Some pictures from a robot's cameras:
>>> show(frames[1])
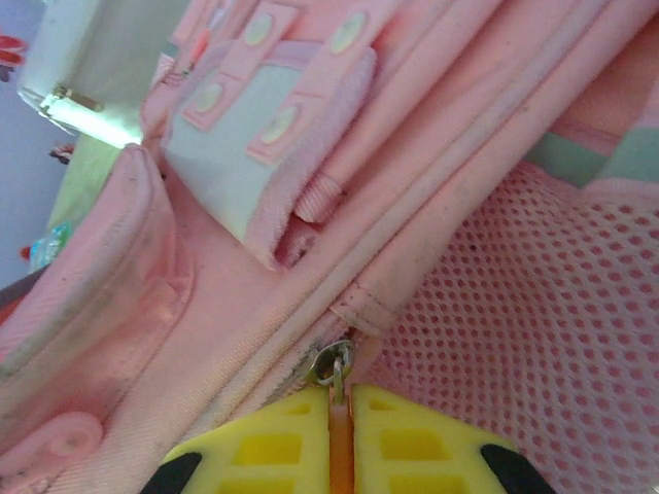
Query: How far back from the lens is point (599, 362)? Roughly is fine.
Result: 95 mm from the camera.
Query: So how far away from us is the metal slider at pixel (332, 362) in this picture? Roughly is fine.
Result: Its depth is about 93 mm.
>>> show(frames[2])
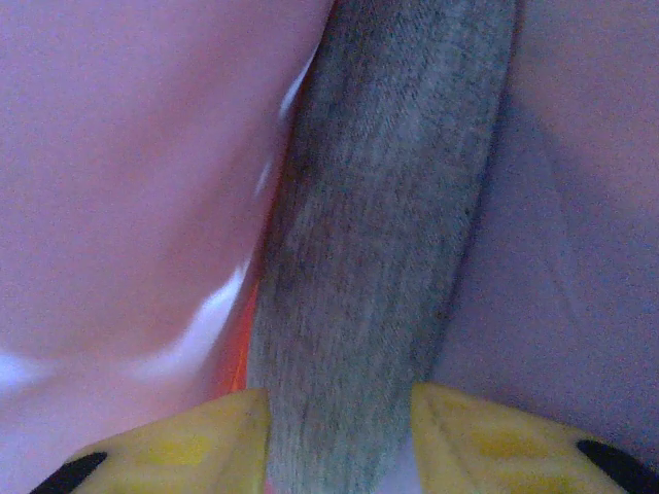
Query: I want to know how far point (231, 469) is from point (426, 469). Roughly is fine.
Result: That's roughly 40 mm.
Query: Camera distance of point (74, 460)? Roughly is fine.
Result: Roughly 63 mm from the viewpoint.
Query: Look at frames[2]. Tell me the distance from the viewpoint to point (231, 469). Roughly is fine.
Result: The camera is 63 mm from point (231, 469).
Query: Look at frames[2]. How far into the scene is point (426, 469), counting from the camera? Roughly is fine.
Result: It's roughly 80 mm from the lens.
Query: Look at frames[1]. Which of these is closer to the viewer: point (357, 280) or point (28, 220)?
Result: The nearer one is point (357, 280).
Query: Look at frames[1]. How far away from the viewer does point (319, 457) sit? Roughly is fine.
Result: Close to 62 mm.
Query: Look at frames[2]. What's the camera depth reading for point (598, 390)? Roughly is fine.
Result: Roughly 65 mm.
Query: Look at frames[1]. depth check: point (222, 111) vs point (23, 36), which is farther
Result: I think point (23, 36).
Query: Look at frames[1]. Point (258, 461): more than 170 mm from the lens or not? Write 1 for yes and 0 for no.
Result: 0
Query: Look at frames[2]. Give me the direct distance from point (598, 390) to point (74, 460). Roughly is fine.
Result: Approximately 85 mm.
